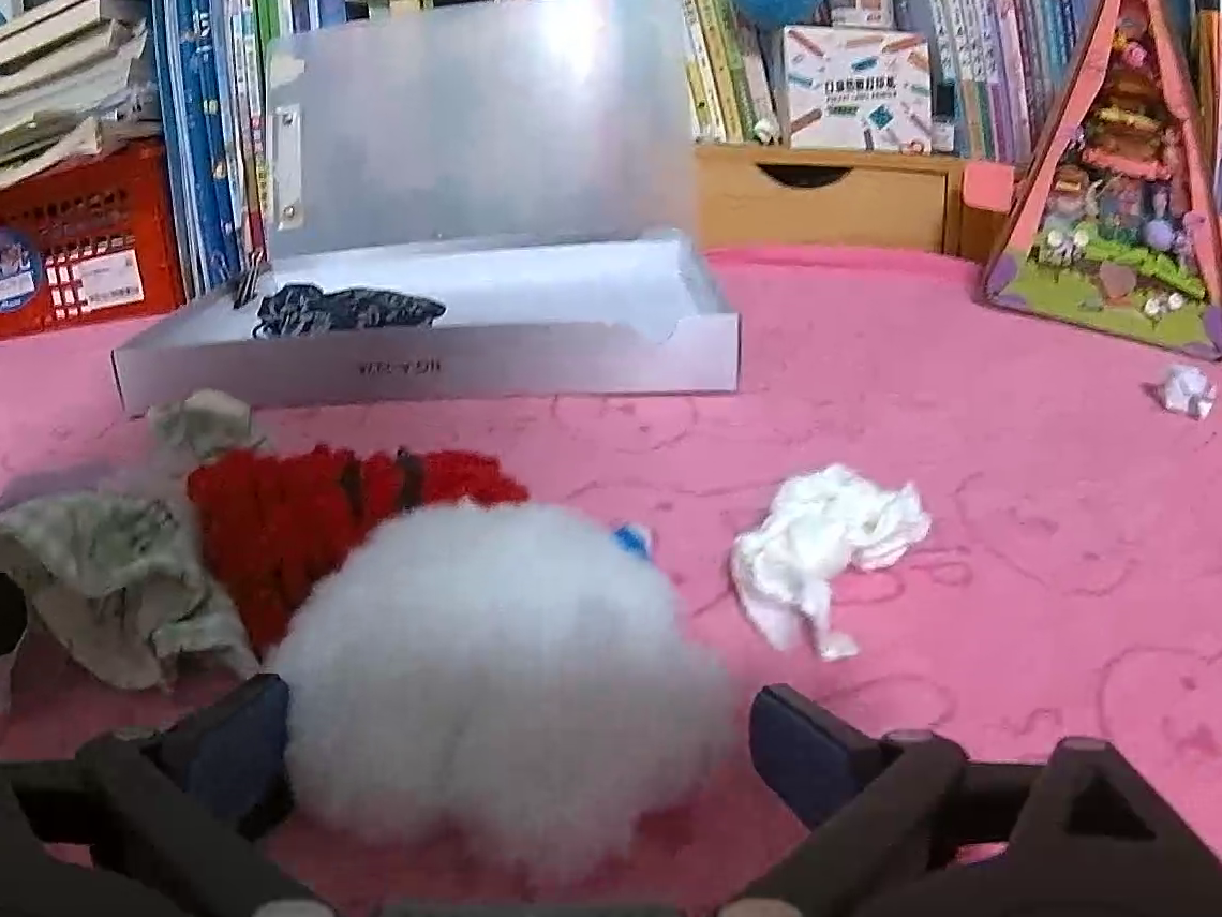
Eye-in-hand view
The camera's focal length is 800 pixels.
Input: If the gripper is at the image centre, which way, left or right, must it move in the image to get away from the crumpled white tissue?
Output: left
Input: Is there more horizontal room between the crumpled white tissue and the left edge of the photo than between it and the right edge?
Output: yes
